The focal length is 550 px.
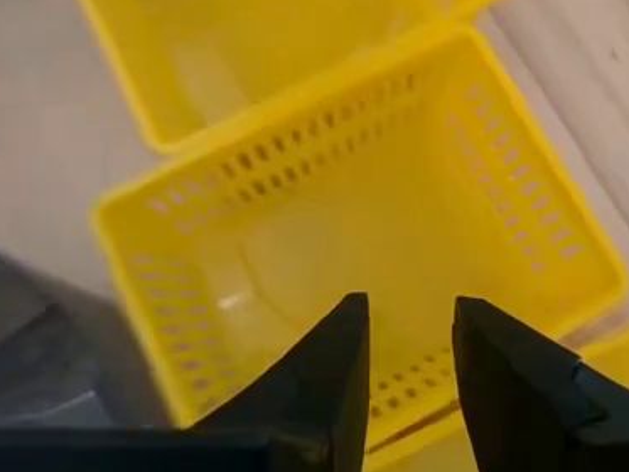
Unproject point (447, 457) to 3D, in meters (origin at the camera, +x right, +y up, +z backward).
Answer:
(0.054, -0.088, -0.216)

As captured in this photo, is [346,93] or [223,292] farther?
[223,292]

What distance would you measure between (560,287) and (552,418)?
15.9 cm

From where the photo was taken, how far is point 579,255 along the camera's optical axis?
0.613 feet

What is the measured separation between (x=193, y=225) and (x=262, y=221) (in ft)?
0.101

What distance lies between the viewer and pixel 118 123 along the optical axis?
10.00 inches

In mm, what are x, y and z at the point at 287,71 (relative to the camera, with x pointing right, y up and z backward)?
(-12, 76, -253)

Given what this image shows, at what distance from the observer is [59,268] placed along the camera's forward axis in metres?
0.242

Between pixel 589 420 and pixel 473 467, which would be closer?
pixel 589 420

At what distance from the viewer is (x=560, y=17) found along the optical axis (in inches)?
9.92

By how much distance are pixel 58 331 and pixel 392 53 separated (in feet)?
0.525

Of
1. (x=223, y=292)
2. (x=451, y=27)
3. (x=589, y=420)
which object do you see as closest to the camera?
(x=589, y=420)

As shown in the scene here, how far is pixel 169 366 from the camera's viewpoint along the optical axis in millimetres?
176

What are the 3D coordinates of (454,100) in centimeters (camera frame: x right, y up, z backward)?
(5.7, 5.5, -21.6)

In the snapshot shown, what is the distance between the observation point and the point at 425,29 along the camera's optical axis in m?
0.192

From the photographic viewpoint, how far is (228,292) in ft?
0.765

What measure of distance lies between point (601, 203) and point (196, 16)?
0.205m

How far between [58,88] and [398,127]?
0.514 feet

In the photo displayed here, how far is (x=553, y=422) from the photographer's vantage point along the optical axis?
6.1 cm

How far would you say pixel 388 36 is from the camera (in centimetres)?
25.3

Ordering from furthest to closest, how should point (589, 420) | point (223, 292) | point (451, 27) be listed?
1. point (223, 292)
2. point (451, 27)
3. point (589, 420)

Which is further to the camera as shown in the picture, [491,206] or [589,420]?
[491,206]
